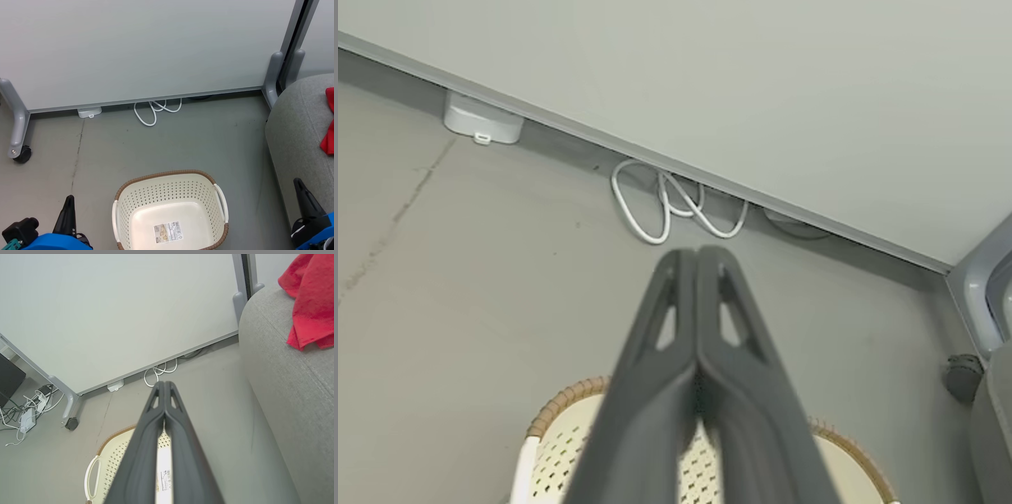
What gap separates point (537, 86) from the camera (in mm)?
732

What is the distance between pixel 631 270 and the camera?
742 mm

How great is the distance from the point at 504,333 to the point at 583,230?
0.181m

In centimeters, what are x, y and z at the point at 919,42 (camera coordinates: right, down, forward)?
(27.2, -23.3, 66.2)

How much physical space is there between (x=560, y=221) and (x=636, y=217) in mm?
102

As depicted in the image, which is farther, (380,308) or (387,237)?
(387,237)

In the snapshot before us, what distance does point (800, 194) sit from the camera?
2.698 ft

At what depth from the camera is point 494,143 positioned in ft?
2.607

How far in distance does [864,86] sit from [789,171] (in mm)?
147

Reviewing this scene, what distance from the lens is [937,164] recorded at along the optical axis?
777mm

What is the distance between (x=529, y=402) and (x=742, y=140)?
15.66 inches

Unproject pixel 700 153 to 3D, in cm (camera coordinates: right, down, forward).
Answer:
(3.5, -12.5, 78.6)

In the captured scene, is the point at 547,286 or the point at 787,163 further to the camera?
the point at 787,163

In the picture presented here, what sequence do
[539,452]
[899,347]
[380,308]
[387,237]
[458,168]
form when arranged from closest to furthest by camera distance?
1. [539,452]
2. [380,308]
3. [387,237]
4. [458,168]
5. [899,347]

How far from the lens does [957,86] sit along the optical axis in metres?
0.697

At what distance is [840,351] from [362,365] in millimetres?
540

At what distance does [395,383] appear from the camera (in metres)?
0.547

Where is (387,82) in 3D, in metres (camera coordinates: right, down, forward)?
(-0.360, -0.214, 0.793)

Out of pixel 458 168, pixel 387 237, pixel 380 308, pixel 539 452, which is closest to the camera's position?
pixel 539 452

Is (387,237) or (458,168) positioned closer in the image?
(387,237)

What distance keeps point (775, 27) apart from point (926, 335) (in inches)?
20.12

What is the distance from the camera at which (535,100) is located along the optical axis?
29.31 inches

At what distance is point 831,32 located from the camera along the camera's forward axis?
663 mm
